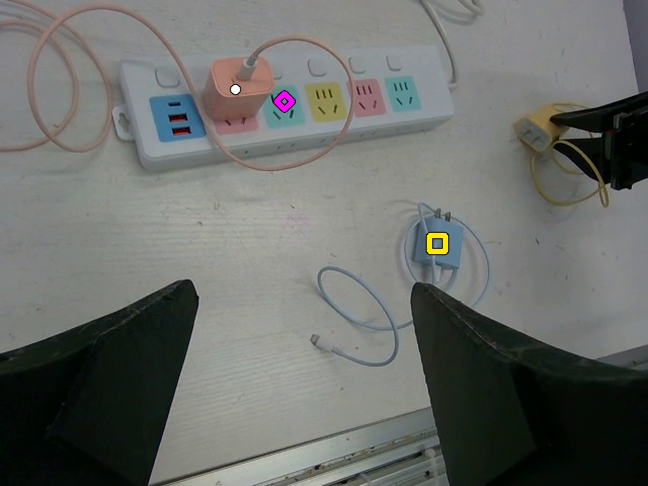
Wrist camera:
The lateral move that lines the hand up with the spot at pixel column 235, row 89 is 2 inches to the left.
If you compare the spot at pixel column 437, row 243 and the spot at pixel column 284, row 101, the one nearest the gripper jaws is the spot at pixel column 284, row 101.
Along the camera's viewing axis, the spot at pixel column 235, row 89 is 11 inches out.
